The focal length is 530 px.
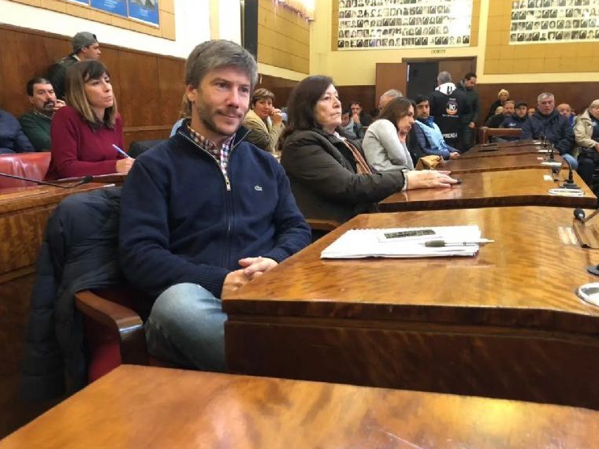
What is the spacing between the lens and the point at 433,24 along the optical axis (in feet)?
32.3

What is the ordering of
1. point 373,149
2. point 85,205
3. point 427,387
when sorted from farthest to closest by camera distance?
point 373,149 > point 85,205 > point 427,387

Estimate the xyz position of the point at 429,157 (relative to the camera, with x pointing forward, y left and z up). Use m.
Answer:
(3.28, -0.81, 0.42)

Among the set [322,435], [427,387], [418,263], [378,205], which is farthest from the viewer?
[378,205]

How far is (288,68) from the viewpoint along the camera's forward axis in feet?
32.1

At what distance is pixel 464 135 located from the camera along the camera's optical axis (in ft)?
28.5

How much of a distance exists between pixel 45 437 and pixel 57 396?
88 centimetres

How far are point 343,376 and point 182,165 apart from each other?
0.85 m

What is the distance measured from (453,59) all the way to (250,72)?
30.5 feet

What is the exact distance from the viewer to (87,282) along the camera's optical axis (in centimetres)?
130

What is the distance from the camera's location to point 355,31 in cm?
1034

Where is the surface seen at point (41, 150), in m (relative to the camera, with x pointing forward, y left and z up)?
(3.93, 1.92, 0.55)

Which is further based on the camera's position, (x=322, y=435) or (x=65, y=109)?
(x=65, y=109)

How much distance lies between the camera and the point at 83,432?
54cm

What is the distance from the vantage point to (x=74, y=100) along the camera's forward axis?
2.44m

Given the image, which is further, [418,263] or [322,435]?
[418,263]

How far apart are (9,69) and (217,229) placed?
12.0 feet

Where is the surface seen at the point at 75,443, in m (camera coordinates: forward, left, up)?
(0.52, 0.22, -0.22)

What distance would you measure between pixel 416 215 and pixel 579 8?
379 inches

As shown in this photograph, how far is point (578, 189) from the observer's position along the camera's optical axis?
1846 millimetres

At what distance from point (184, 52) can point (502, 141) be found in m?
4.15

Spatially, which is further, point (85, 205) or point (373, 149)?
point (373, 149)

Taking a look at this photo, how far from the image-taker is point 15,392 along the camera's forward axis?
156 centimetres
